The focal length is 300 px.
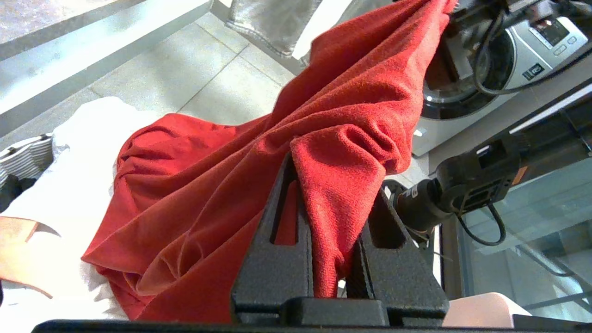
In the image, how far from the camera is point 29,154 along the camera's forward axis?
0.44m

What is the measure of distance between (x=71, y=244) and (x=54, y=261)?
27 millimetres

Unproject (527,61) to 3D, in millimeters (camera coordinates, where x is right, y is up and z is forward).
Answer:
(896, 419, 1163)

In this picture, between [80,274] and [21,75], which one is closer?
[80,274]

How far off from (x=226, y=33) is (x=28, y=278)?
1242mm

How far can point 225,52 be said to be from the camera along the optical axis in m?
1.30

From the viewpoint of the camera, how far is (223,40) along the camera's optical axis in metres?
1.33

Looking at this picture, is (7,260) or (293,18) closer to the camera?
(7,260)

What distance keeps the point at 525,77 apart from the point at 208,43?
1303mm

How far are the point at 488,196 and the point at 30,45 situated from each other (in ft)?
2.96

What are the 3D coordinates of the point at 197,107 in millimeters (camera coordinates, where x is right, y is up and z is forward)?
(-356, 219, 1063)

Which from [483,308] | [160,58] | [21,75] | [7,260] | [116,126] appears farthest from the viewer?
[160,58]

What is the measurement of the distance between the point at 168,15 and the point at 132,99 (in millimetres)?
371

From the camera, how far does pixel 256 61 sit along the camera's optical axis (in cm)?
139.6

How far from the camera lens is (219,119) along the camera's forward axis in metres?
1.09

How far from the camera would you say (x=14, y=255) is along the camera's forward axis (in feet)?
1.22

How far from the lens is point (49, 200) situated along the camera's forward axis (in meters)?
0.41

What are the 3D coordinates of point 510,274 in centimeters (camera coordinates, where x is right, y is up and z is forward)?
(98.1, -49.2, 136.9)

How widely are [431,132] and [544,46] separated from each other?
1.858 ft

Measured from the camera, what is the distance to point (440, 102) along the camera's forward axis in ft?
4.69

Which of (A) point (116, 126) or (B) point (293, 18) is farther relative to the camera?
(B) point (293, 18)

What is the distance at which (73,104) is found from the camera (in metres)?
0.82

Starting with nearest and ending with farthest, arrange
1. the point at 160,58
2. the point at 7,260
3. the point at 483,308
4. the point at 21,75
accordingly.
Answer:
the point at 483,308, the point at 7,260, the point at 21,75, the point at 160,58
